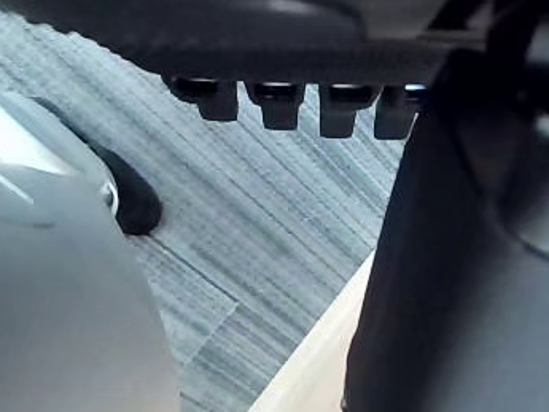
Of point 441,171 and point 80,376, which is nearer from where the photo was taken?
point 441,171

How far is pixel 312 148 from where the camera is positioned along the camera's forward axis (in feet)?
2.105

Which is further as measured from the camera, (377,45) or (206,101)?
(206,101)

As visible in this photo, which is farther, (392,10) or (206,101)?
(206,101)

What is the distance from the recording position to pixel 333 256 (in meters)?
0.678

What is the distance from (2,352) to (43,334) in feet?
0.041

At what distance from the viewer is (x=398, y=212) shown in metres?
0.060

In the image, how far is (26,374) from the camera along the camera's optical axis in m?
0.110

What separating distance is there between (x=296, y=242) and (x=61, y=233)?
1.623 ft

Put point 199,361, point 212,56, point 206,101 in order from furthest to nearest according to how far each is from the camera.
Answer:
point 199,361 > point 206,101 > point 212,56

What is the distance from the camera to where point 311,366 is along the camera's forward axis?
0.640 meters

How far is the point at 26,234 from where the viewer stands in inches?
6.17

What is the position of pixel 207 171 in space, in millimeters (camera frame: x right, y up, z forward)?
(-82, 43, 606)

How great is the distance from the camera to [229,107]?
0.422 feet

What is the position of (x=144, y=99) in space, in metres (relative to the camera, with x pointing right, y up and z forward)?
(-0.151, 0.124, 0.571)

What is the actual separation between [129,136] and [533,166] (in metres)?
0.572

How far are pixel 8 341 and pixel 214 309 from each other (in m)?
0.538

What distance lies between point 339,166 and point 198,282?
0.246 meters

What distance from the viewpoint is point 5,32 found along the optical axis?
1.716 ft

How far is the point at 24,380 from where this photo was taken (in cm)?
10.8

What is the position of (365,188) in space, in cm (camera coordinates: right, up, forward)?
(13.2, 2.4, 67.5)

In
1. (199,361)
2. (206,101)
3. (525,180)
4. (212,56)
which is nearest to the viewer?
(525,180)
